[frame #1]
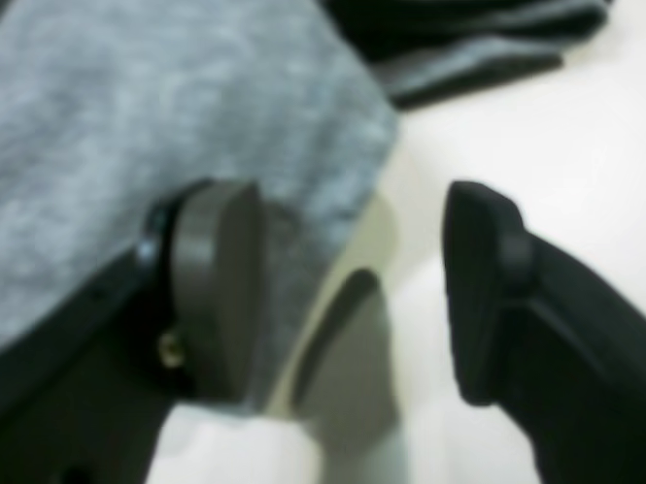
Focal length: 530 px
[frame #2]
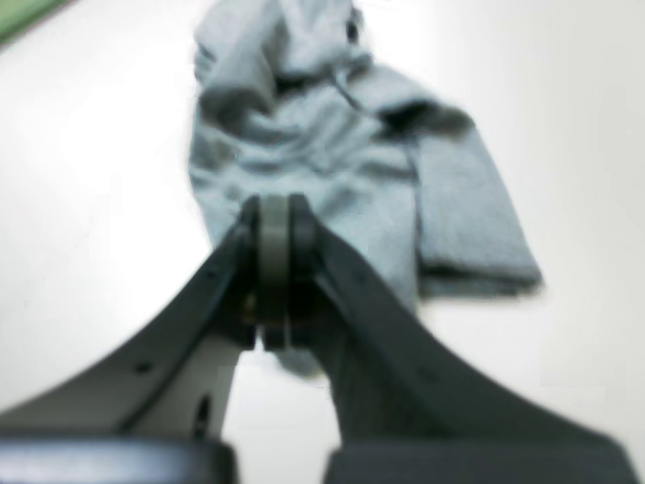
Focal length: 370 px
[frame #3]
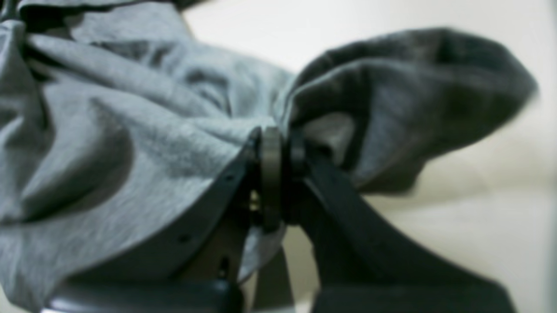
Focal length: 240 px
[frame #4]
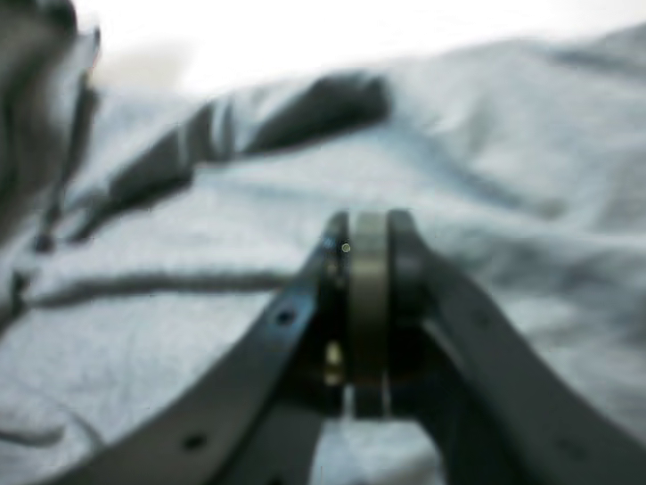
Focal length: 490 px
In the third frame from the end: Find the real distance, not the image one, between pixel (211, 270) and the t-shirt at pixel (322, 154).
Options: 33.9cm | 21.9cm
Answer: 21.9cm
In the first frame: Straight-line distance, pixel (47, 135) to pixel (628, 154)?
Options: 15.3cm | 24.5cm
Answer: 15.3cm
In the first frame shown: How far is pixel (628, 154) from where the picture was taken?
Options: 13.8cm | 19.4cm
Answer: 13.8cm
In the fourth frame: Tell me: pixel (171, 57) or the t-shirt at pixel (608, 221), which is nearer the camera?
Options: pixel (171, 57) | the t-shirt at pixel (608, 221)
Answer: the t-shirt at pixel (608, 221)
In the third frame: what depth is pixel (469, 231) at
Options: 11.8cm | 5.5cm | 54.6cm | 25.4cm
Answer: 11.8cm
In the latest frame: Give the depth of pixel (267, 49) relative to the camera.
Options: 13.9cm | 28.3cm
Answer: 28.3cm
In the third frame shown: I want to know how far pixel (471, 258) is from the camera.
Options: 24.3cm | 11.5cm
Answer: 11.5cm
